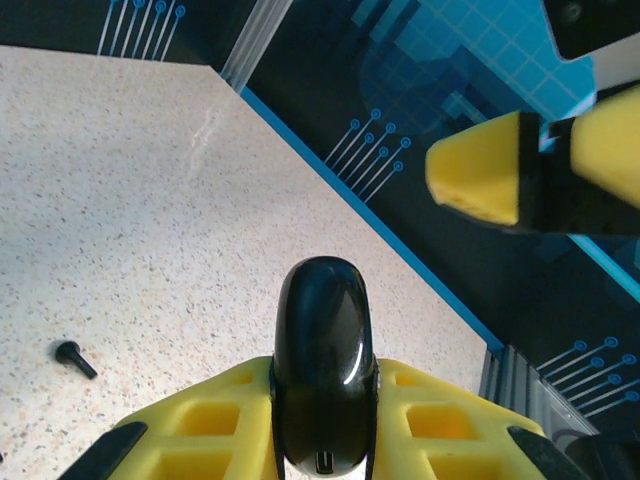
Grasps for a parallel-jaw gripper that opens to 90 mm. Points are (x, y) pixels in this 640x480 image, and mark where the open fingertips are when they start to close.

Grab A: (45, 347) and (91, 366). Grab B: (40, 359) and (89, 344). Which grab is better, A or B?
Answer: B

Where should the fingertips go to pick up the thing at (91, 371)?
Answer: [[32, 378], [104, 345]]

